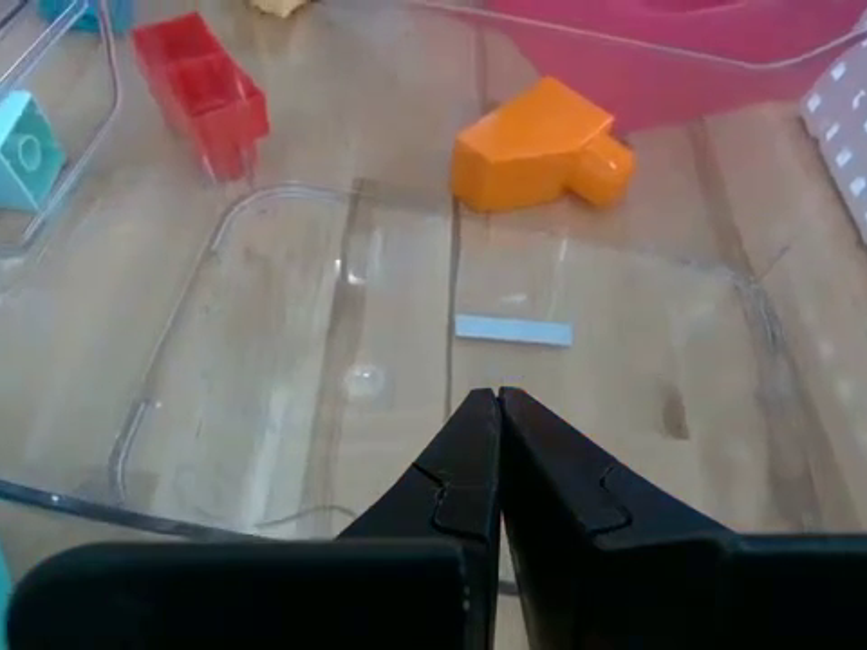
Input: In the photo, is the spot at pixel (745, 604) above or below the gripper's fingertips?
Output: below
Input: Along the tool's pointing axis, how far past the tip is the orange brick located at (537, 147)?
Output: ~15.3 cm
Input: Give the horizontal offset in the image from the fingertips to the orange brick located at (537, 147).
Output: 2.4 cm right
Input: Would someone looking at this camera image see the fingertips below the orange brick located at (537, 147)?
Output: yes
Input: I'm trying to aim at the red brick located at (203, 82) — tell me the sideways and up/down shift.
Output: 10.6 cm left, then 6.4 cm up
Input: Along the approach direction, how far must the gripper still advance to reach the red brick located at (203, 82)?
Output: ~14.6 cm
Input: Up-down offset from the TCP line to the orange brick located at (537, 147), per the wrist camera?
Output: 3.9 cm up
